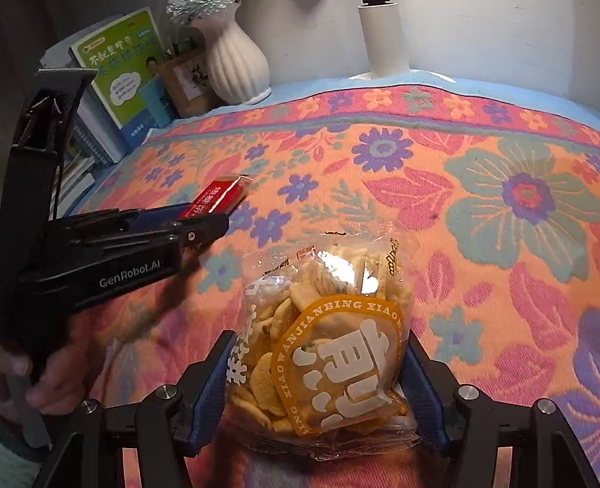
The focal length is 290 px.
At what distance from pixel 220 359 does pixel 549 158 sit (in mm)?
244

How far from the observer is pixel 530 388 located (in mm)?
79

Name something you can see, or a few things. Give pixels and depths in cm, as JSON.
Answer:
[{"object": "cracker bag", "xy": [323, 350], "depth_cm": 8.1}]

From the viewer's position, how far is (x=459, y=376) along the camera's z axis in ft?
0.32

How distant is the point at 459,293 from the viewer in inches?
4.70

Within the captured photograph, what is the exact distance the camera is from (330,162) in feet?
0.70

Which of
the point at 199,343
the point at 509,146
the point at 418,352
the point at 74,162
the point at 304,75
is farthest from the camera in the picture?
the point at 74,162

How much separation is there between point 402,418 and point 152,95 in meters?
0.60

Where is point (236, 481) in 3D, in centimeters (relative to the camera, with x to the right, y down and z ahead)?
(-2.9, 10.2, 9.1)

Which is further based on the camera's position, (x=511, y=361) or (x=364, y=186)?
(x=364, y=186)

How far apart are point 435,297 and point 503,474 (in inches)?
3.47

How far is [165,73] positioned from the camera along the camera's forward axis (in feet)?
1.30

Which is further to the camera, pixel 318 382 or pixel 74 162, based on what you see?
pixel 74 162

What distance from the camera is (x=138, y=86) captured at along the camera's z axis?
0.42 meters

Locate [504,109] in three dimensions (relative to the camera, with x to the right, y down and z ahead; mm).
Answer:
(177, -122, 186)

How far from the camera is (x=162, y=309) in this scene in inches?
6.64

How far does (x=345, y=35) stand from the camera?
1.073 ft

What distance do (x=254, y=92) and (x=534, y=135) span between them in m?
0.36
